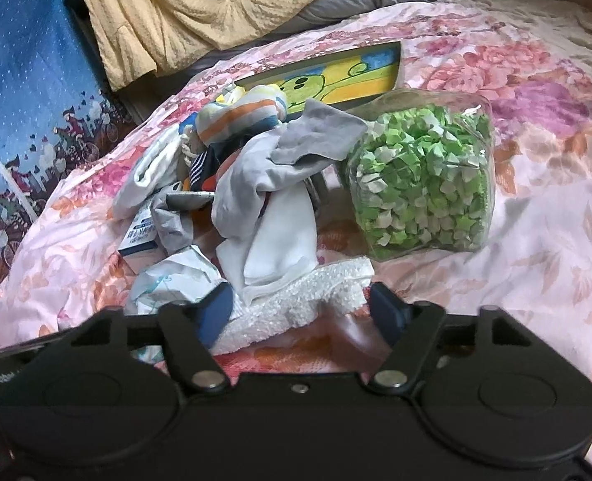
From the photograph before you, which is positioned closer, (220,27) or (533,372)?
(533,372)

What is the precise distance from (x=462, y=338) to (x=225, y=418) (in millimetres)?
69

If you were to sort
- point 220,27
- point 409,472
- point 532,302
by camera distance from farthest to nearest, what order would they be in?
point 220,27
point 532,302
point 409,472

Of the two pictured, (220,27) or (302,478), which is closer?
(302,478)

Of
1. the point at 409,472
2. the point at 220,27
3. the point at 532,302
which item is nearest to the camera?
the point at 409,472

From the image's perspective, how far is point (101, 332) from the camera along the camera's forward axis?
8.0 centimetres

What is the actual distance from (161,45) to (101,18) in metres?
0.38

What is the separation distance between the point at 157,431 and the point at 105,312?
6.3 centimetres

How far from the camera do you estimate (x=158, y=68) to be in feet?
3.63

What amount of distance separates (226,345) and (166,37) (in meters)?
1.36

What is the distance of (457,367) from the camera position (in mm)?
57

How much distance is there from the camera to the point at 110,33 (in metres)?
0.96

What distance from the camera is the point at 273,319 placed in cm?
17.1

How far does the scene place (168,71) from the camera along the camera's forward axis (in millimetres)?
1087

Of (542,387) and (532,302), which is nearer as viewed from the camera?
(542,387)

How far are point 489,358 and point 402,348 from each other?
0.074ft

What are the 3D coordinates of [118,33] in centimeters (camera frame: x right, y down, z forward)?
(-79.6, -90.8, 95.5)

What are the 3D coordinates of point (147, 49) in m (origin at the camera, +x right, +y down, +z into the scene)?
(-0.668, -0.841, 1.050)

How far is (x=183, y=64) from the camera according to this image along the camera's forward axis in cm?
105.5

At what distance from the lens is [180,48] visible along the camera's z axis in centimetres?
102.2

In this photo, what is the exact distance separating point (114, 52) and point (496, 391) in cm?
158.5

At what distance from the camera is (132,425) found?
1.64 inches

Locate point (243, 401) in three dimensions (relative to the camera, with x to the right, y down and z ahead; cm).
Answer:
(-1.1, 3.2, 5.5)
